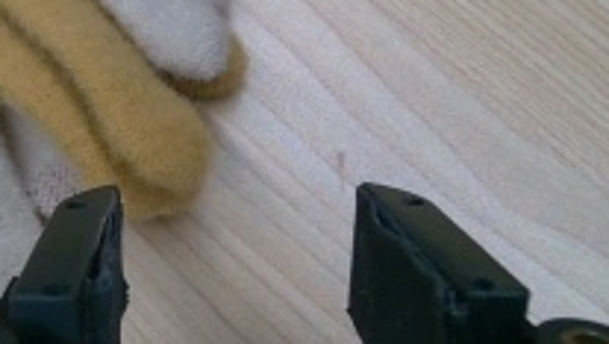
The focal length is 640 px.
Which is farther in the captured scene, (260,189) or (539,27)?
(539,27)

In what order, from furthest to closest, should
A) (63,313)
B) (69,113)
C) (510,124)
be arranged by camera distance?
(510,124)
(69,113)
(63,313)

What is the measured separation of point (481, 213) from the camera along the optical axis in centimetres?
16.3

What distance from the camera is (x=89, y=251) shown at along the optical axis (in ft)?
0.242

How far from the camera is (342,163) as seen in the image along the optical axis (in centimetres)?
16.1

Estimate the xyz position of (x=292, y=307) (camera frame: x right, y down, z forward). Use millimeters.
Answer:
(-3, 31, 148)

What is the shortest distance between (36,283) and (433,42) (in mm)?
134

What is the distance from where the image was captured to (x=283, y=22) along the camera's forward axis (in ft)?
0.561

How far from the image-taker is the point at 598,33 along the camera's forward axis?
185 millimetres

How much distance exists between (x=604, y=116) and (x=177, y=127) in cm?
11.0

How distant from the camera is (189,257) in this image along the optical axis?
0.482 ft

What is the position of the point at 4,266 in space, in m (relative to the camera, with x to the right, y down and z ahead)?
(-0.065, 0.020, 0.129)

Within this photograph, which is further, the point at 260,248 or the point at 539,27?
the point at 539,27

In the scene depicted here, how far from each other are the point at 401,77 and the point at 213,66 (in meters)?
0.051

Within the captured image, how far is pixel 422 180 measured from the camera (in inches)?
6.43

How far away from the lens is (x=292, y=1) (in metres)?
0.173

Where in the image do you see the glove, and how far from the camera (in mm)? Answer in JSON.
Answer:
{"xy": [4, 45], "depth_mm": 126}

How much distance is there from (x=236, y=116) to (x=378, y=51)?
0.041 metres
